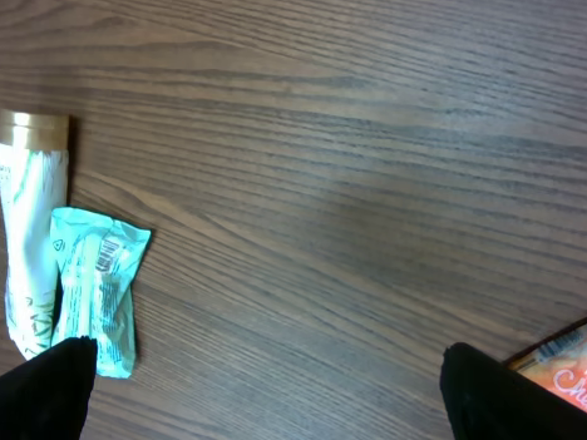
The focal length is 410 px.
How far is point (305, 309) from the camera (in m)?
0.29
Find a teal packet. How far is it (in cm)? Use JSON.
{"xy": [98, 243], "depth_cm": 30.4}
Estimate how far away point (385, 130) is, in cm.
25.7
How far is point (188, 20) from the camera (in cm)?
28.5
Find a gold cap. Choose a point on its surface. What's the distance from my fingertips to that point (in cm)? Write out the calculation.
Where the fingertips would meet: pixel (267, 361), depth ≈ 9.5 cm
Gold cap: pixel (34, 132), depth ≈ 28.9 cm
Forward = object depth − fingertip depth = 28.9 − 9.5 = 19.4 cm
Right of the fingertips ≈ -16.7 cm
Down from the fingertips ≈ -9.2 cm
Straight-line distance = √(forward² + right² + down²) = √(19.4² + (-16.7)² + (-9.2)²) = 27.2 cm
